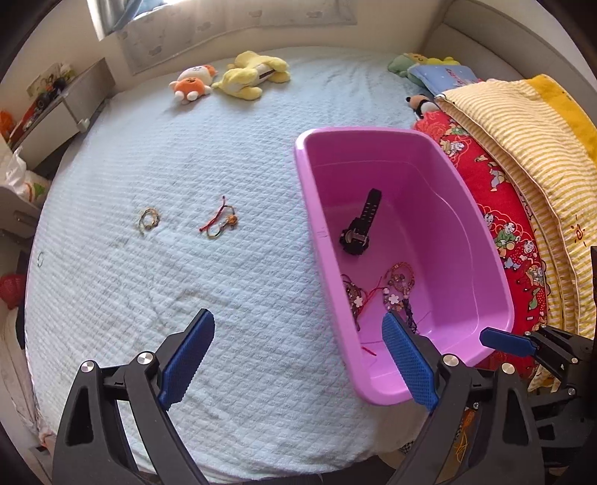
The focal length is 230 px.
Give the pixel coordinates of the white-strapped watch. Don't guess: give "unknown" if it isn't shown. unknown
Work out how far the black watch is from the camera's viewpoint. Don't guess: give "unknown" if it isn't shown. 373 millimeters
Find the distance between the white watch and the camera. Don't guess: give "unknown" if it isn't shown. unknown
